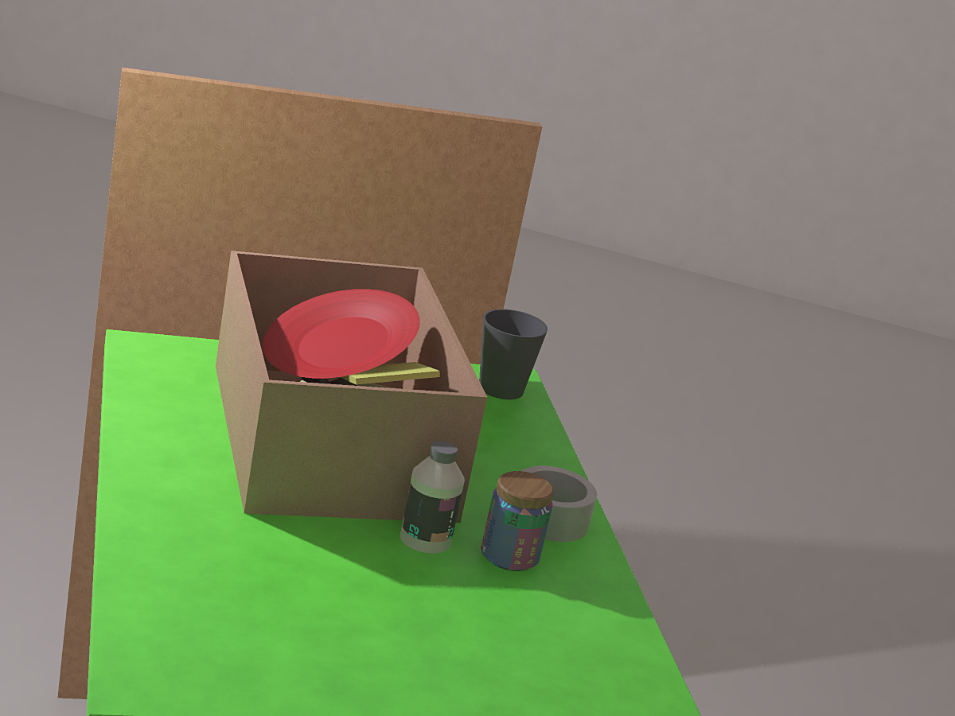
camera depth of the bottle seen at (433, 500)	1.85 m
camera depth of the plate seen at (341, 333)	2.08 m
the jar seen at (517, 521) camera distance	1.85 m
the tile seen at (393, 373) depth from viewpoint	1.97 m
